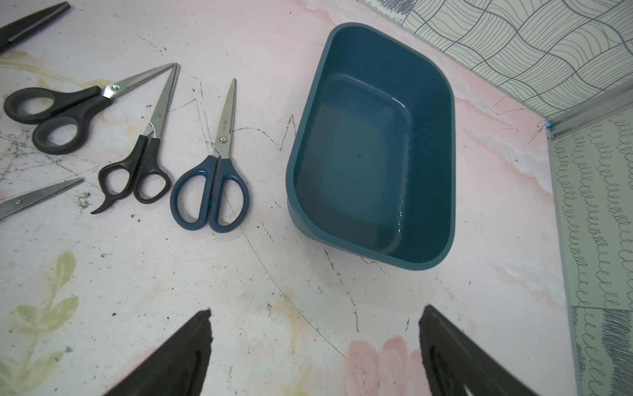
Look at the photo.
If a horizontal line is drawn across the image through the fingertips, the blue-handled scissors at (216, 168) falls above it.
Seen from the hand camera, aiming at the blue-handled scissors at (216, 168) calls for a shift up.
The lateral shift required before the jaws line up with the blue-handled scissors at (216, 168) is 4 in left.
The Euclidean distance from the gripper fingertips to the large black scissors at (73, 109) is 11 in.
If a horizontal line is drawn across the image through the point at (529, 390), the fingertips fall above it.
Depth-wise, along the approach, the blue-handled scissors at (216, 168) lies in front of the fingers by 6 in.
